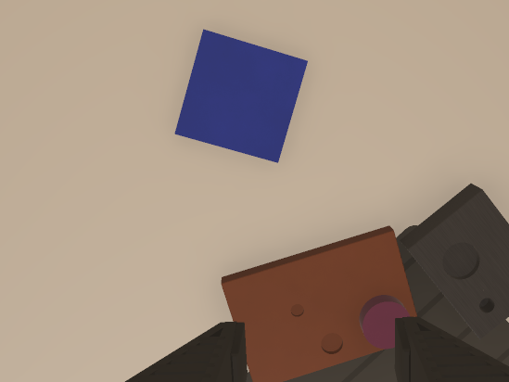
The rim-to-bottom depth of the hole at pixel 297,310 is 0.003 metres.
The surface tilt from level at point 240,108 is 0 degrees.
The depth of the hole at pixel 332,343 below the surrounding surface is 0.005 metres.
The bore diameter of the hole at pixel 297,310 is 0.010 metres.
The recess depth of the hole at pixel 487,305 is 0.013 metres.
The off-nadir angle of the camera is 11 degrees.
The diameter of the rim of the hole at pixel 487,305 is 0.012 metres.
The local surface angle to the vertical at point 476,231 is 90 degrees.
